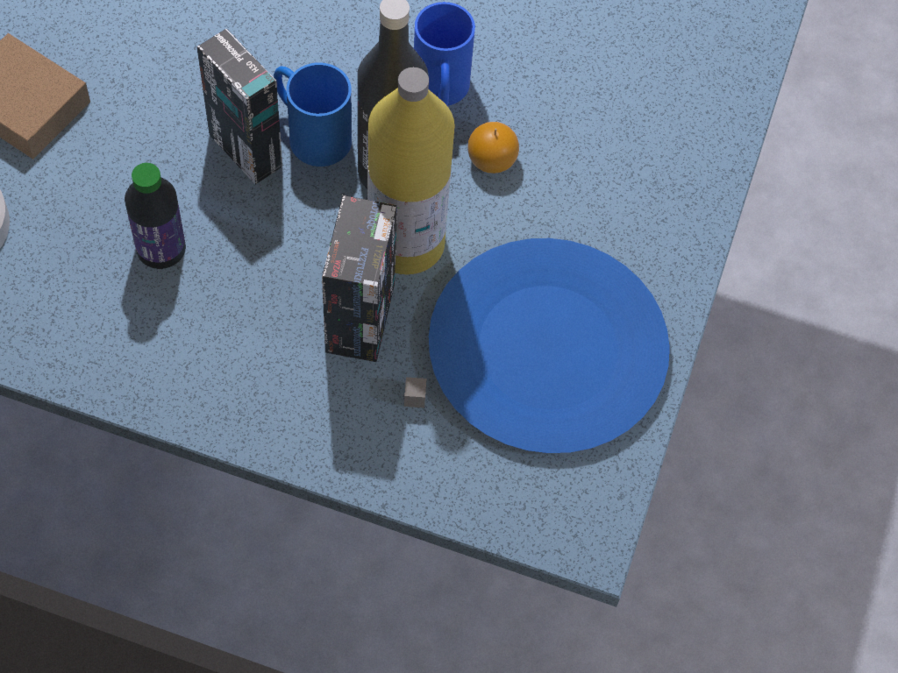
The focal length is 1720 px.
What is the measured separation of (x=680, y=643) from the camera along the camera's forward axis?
2.393 meters

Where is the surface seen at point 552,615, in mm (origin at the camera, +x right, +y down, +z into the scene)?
(144, 390, 2403)

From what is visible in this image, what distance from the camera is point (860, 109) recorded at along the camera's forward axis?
2824 millimetres

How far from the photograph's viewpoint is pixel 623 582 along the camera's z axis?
1.781 metres

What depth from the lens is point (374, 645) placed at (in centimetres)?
237.2

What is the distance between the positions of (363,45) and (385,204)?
37.5 centimetres

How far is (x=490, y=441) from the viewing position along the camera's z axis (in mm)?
1848

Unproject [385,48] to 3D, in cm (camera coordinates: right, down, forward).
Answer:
(-6.6, -29.7, 177.3)

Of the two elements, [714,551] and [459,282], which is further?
[714,551]

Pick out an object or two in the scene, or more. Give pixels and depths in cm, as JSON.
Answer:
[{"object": "mug", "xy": [317, 96], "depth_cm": 199.4}]

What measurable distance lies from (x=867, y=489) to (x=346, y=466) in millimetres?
998

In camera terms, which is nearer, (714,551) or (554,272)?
(554,272)

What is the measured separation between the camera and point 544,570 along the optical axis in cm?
178.4

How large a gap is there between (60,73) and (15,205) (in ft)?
0.547

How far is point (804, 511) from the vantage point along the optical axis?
2.492 m

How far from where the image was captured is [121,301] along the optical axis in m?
1.906

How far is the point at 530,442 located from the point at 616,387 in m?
0.119
